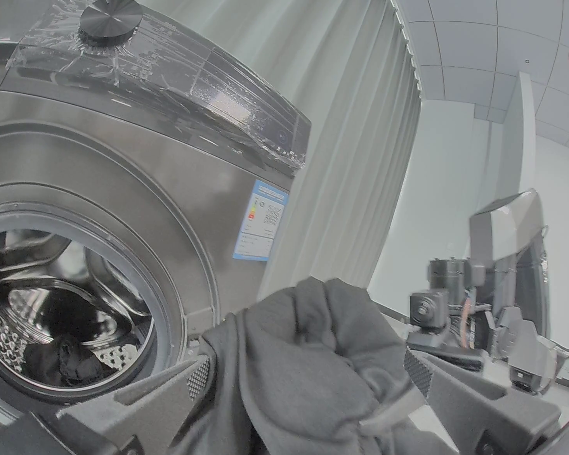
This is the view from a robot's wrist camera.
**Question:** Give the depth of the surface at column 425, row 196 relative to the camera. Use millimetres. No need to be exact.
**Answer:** 1956

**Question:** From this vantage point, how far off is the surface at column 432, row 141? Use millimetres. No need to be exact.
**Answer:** 1972

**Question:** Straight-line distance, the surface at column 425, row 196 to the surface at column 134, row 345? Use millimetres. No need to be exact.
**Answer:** 2611

